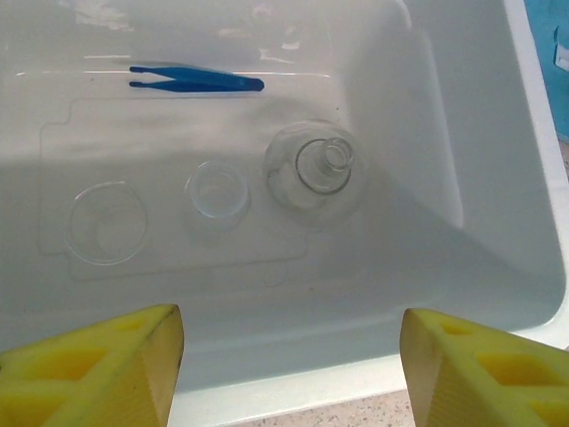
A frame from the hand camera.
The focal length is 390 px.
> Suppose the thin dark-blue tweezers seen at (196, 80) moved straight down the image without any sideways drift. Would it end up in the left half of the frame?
Yes
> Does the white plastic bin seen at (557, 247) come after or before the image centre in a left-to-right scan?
After
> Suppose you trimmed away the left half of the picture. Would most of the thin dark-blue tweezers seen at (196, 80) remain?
No
